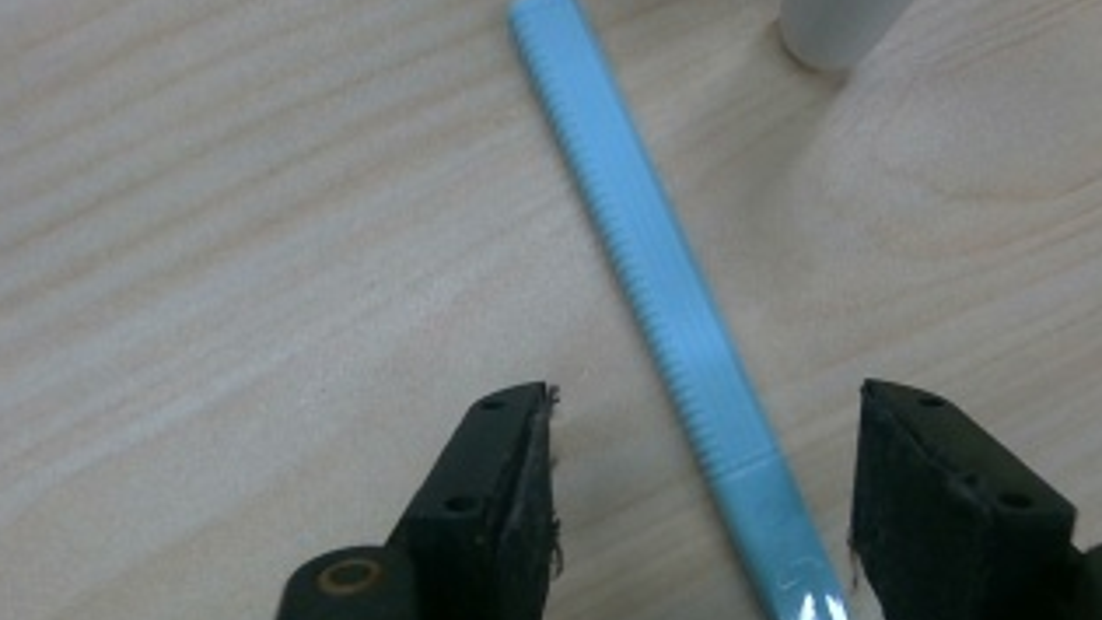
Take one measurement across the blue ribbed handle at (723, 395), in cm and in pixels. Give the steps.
Real span: about 1.2 cm
Edge pixels: (681, 414), (749, 384)
Apparent span = sqrt((749 - 681)^2 + (414 - 384)^2) = 74 px
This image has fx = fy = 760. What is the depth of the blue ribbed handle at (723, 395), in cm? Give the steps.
Depth = focal length * real span / apparent span = 760 * 1.2 / 74 = 12.3 cm
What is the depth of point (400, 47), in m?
0.128
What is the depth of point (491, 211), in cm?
12.6
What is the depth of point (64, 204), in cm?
11.9
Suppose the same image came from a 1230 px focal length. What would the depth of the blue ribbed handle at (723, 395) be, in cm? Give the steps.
Depth = focal length * real span / apparent span = 1230 * 1.2 / 74 = 19.9 cm
